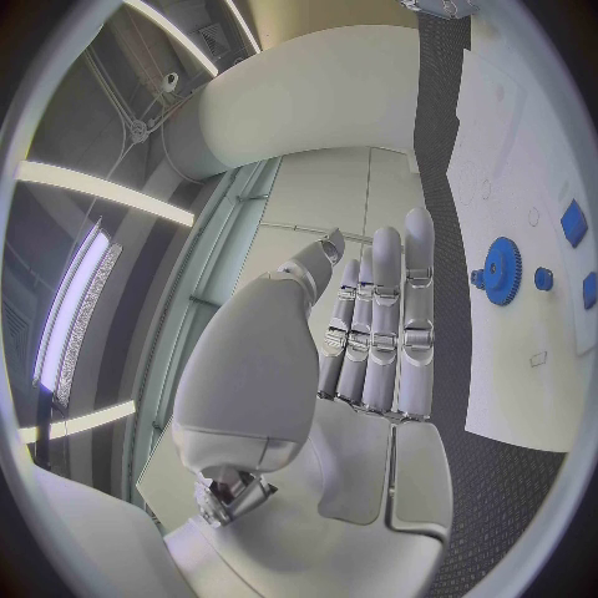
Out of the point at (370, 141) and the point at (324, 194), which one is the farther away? The point at (324, 194)
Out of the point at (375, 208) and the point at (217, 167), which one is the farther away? The point at (217, 167)
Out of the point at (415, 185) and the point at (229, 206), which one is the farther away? The point at (229, 206)
